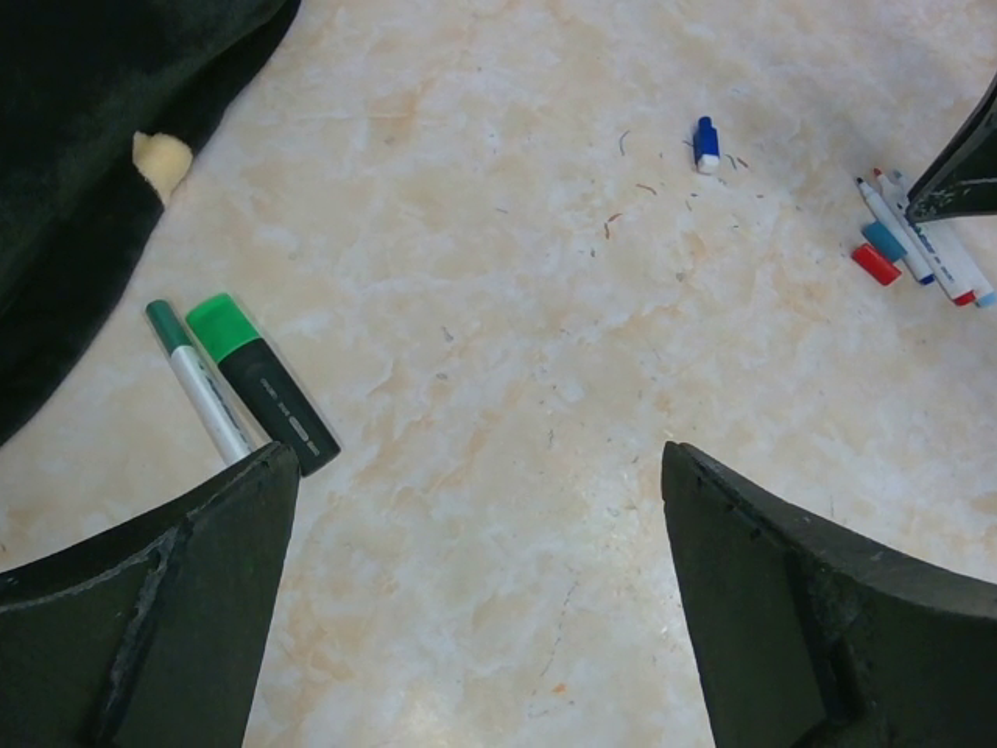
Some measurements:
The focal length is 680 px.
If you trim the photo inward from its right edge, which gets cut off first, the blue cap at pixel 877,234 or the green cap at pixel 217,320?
the blue cap
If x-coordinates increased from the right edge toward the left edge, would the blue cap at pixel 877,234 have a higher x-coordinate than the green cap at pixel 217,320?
no
